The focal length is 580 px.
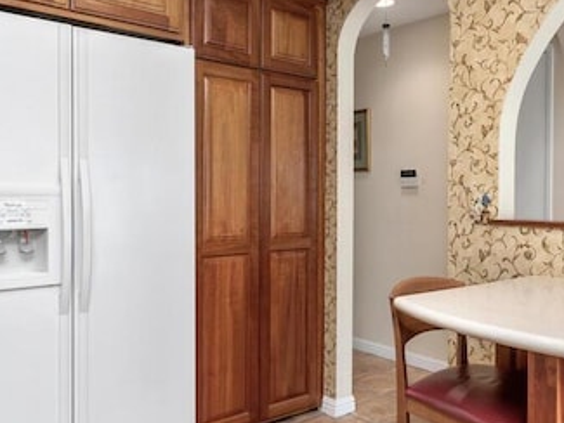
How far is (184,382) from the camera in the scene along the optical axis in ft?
9.08

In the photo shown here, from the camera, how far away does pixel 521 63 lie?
7.63ft

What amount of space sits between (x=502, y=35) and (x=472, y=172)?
2.02 feet

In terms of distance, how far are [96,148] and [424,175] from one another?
2.35 metres

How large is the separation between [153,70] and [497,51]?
1.51 m

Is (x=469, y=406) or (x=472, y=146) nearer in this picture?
(x=469, y=406)

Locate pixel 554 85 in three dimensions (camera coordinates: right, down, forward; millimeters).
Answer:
(1620, -750, 3246)

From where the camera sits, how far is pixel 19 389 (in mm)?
2371

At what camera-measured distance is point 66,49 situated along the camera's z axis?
8.03 ft

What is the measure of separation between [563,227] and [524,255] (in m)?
0.21

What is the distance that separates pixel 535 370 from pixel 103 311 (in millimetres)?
1794

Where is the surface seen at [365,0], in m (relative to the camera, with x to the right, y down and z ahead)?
(0.46, -1.16, 3.15)

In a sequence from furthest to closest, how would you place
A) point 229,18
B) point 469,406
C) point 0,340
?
1. point 229,18
2. point 0,340
3. point 469,406

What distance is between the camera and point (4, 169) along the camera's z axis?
91.7 inches

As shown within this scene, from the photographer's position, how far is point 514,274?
2.35 metres

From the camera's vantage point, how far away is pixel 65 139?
2452mm

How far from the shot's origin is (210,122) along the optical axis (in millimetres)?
2948

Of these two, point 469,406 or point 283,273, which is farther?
point 283,273

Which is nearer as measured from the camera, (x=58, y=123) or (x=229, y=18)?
(x=58, y=123)

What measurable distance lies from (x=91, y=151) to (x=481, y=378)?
1.76m

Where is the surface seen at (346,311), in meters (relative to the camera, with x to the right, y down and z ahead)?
(0.38, 0.58, 3.38)

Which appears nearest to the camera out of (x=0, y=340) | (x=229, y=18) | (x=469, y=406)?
(x=469, y=406)

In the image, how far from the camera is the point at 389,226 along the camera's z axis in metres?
4.40
